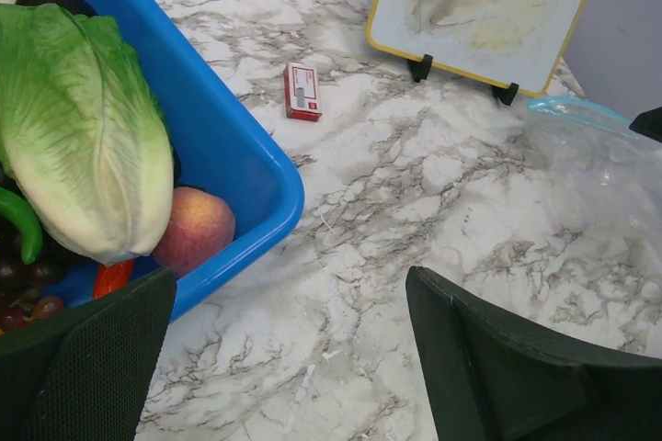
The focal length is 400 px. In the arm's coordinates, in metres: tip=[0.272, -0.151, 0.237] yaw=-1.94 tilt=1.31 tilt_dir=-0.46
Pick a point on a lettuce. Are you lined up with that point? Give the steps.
Lettuce: pixel (55, 101)
Spot straight below the gripper: (215, 347)
Gap right in the picture ≈ -0.122 m
Gap up in the picture ≈ 0.120 m
Picture right, in the arm's axes = (cos(yaw), sin(yaw)) = (cos(-1.94), sin(-1.94)) = (-0.361, -0.933)
Picture up, in the arm's axes = (-sin(yaw), cos(yaw)) = (0.933, -0.361)
Move = gap right × picture right + gap up × picture up = -0.122 × (-0.361, -0.933) + 0.120 × (0.933, -0.361) = (0.156, 0.071) m
Goal = tip + move = (0.272, -0.151) + (0.156, 0.071) = (0.428, -0.080) m
Distance to move = √(0.156² + 0.071²) = 0.171 m
Lined up (within 0.02 m)? 0.171 ≥ 0.02, so no
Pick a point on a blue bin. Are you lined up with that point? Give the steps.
Blue bin: pixel (236, 164)
Spot straight below the gripper: (215, 347)
Gap right in the picture ≈ -0.007 m, ignoring height (the point only appears right of the landing spot because of the viewpoint)
Gap up in the picture ≈ 0.125 m
Picture right, in the arm's axes = (cos(yaw), sin(yaw)) = (cos(-1.94), sin(-1.94)) = (-0.361, -0.933)
Picture up, in the arm's axes = (-sin(yaw), cos(yaw)) = (0.933, -0.361)
Move = gap right × picture right + gap up × picture up = -0.007 × (-0.361, -0.933) + 0.125 × (0.933, -0.361) = (0.119, -0.039) m
Goal = tip + move = (0.272, -0.151) + (0.119, -0.039) = (0.391, -0.190) m
Distance to move = √(0.119² + (-0.039)²) = 0.125 m
Lined up (within 0.02 m)? 0.125 ≥ 0.02, so no
